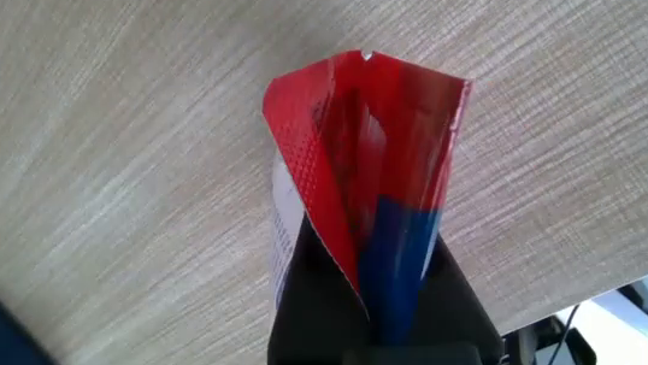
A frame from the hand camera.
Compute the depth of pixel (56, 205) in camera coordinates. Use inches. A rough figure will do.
Estimated at 11in.

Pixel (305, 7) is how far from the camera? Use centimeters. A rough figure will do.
Looks like 18cm.

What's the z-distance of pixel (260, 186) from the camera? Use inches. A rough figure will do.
Around 9in.

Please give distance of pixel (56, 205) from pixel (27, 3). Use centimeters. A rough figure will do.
About 13cm, straight-line.

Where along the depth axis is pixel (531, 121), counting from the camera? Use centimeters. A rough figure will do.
It's 17cm away.

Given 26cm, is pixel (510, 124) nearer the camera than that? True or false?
true

